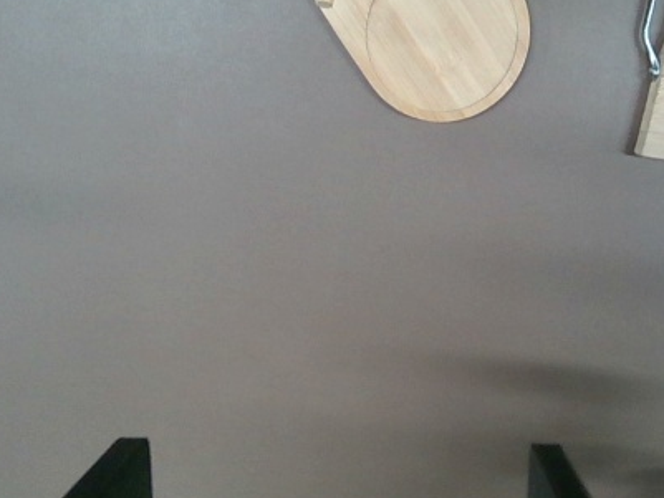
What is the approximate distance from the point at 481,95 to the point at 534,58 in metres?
0.052

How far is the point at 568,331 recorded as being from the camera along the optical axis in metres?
0.567

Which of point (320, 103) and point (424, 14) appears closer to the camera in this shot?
point (424, 14)

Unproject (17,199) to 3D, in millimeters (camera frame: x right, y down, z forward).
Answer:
(-272, -43, 575)

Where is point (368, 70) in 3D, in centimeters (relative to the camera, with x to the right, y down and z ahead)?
(3.0, -14.4, 51.2)

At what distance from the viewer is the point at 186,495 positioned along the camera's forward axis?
647 millimetres

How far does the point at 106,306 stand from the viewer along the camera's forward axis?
0.597 meters

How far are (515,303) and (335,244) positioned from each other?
0.555 ft

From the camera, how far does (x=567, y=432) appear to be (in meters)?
0.596

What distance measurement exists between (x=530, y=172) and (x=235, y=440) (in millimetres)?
371

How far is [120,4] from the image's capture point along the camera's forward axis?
1.714 feet

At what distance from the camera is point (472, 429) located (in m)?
0.602

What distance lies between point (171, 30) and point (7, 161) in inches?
7.23

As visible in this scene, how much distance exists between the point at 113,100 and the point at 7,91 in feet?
0.291

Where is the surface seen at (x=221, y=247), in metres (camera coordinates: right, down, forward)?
(-0.096, -0.002, 0.572)

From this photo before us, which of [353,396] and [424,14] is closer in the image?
[424,14]

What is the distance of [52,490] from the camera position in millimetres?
657

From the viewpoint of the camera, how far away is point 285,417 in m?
0.614

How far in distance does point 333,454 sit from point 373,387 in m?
0.081

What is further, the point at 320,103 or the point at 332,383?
the point at 332,383

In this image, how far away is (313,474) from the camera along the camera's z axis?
629 millimetres
